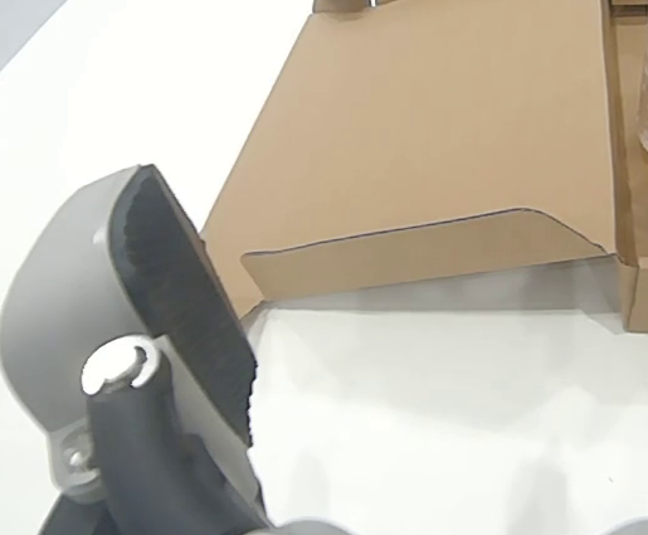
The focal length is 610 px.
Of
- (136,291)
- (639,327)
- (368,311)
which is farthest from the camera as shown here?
(368,311)

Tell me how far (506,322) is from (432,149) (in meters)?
0.118

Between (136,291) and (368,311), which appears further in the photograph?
(368,311)

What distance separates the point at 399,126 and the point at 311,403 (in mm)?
184

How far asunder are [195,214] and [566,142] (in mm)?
263

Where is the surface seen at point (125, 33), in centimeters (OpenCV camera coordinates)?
(-19.7, -23.1, 62.8)

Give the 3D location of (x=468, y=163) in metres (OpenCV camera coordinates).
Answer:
(0.084, -0.060, 0.349)

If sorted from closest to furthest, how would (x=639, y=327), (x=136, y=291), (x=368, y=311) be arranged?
(x=136, y=291), (x=639, y=327), (x=368, y=311)

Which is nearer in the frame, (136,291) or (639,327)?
(136,291)

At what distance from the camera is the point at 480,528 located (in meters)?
0.286

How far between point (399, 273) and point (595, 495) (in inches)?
5.52

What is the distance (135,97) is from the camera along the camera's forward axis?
0.560 meters

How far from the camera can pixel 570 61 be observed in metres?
0.347

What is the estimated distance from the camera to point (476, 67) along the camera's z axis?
15.68 inches

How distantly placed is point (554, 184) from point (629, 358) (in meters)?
0.100

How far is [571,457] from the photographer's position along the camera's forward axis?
287mm

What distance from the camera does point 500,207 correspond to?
1.035 feet

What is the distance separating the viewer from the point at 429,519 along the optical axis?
29.6 centimetres

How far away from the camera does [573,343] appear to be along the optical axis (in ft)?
1.035

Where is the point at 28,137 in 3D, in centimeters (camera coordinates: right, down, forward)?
(-24.7, -11.1, 56.5)

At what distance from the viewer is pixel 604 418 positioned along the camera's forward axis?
0.290 m

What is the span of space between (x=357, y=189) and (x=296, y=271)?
0.082 meters

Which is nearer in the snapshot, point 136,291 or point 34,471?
point 136,291
